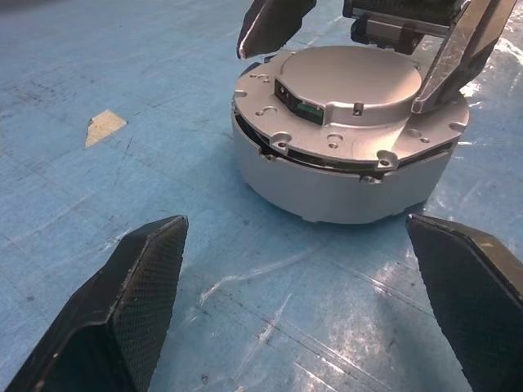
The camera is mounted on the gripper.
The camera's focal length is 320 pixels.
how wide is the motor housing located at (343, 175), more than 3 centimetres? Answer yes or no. Yes
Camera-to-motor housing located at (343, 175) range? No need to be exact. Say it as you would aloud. Ten centimetres
